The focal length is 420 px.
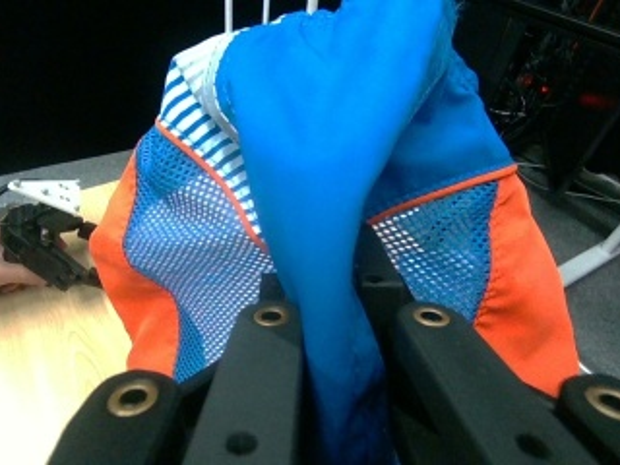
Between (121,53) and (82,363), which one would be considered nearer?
(82,363)

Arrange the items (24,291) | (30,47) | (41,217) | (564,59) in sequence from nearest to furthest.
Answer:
(41,217) < (24,291) < (30,47) < (564,59)

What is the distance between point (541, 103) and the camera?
1842mm

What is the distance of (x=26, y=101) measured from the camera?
4.746ft

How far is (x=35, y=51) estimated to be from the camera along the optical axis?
1.363m

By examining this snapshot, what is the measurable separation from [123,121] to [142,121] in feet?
0.254

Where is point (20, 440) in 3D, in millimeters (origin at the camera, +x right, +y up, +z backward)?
(-272, -196, -375)

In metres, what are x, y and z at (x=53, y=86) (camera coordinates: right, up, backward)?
(-0.932, 0.532, -1.461)

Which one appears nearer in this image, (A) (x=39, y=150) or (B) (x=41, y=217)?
(B) (x=41, y=217)

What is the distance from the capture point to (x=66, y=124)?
1.578 m

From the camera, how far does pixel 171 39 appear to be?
1.578m

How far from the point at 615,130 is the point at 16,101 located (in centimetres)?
247.0

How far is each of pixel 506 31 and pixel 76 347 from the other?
1518 millimetres

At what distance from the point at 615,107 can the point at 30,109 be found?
78.26 inches

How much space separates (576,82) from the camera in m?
1.716

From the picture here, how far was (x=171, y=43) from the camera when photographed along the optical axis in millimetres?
1584

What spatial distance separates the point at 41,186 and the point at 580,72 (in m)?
1.934

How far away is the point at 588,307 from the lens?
143.5 cm

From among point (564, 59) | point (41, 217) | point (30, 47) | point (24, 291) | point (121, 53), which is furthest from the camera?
point (564, 59)

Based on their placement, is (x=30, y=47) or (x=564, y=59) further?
(x=564, y=59)

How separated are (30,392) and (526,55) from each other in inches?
74.93

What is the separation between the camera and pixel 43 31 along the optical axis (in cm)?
134.1

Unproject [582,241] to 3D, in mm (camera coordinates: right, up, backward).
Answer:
(1049, -34, -1686)
